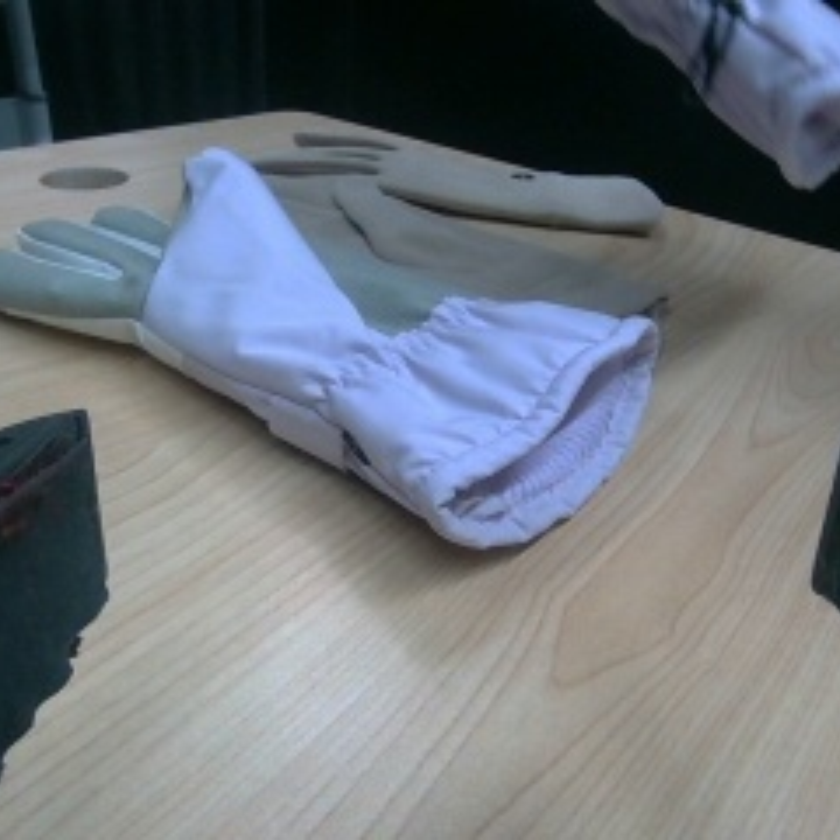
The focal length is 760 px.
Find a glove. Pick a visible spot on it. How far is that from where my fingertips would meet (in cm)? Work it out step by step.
Where the fingertips would meet: at (453, 471), depth ~ 11.4 cm
Glove: at (586, 201), depth ~ 43.5 cm
Forward = object depth - fingertip depth = 43.5 - 11.4 = 32.1 cm
Right of the fingertips ~ 10.4 cm
Down from the fingertips ~ -13.4 cm
Distance = sqrt(forward**2 + right**2 + down**2) = sqrt(32.1**2 + 10.4**2 + (-13.4)**2) = 36.3 cm
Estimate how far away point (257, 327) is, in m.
0.222
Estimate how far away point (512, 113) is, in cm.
61.0
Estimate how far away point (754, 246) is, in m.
0.420
